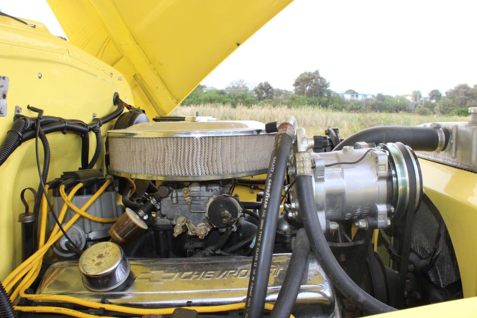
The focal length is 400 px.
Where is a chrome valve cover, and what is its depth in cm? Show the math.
Location: (192, 282)
Endpoints: (41, 282), (330, 284)
Size in the image = sqrt((330 - 41)**2 + (284 - 282)**2) = 289 px
Physical size ~ 48.7 cm
Depth = focal length * physical size / size in the image = 400 * 48.7 / 289 = 67.4 cm
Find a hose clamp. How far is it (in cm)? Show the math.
Location: (439, 136)
Endpoints: (437, 122), (441, 150)
Size in the image = sqrt((441 - 437)**2 + (150 - 122)**2) = 28 px
Physical size ~ 5.8 cm
Depth = focal length * physical size / size in the image = 400 * 5.8 / 28 = 82.9 cm
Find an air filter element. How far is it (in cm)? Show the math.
Location: (190, 151)
Endpoints: (109, 152), (272, 146)
Size in the image = sqrt((272 - 109)**2 + (152 - 146)**2) = 163 px
Physical size ~ 30.3 cm
Depth = focal length * physical size / size in the image = 400 * 30.3 / 163 = 74.4 cm
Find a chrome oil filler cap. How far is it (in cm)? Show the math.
Location: (103, 267)
Endpoints: (83, 282), (123, 251)
Size in the image = sqrt((123 - 83)**2 + (282 - 251)**2) = 51 px
Physical size ~ 8.4 cm
Depth = focal length * physical size / size in the image = 400 * 8.4 / 51 = 65.9 cm
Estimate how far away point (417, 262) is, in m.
0.817
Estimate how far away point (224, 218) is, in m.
0.743
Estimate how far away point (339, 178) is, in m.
0.659
